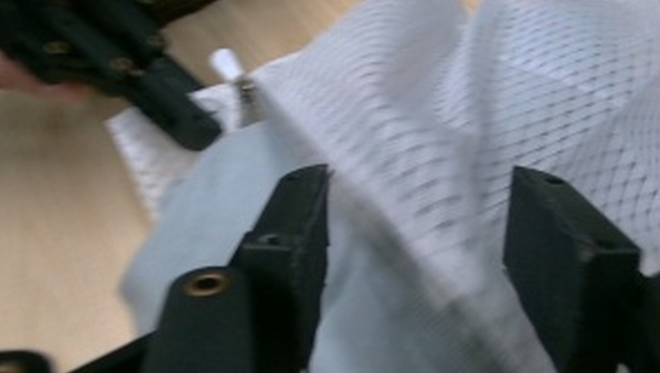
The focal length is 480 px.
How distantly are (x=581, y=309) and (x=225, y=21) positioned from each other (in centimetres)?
31.6

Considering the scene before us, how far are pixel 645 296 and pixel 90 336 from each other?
0.231 m

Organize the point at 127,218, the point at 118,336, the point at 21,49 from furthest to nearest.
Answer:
1. the point at 127,218
2. the point at 118,336
3. the point at 21,49

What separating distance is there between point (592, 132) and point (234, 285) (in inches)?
7.86

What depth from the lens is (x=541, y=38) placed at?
0.782ft

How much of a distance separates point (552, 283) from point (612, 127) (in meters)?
0.170

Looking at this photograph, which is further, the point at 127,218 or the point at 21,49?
the point at 127,218

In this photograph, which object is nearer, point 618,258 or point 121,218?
point 618,258

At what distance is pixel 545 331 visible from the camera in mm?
81

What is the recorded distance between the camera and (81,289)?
9.64 inches

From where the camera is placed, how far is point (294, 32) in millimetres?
316

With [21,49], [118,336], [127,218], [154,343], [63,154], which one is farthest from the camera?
[63,154]

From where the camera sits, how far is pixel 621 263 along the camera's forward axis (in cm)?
6.6

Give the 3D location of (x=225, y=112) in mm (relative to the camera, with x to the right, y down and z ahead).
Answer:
(-48, -35, 227)

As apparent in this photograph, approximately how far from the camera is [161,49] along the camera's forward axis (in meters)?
0.225

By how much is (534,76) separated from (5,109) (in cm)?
32.3

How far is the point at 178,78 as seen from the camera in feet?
0.735

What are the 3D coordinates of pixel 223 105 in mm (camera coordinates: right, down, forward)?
(-48, -38, 226)

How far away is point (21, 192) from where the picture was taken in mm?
285

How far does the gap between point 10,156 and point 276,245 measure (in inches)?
11.51

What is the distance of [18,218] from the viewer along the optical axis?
27.5 cm

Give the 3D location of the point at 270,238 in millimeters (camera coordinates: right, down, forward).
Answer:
(-9, 8, 75)

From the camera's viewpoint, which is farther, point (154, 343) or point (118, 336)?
point (118, 336)
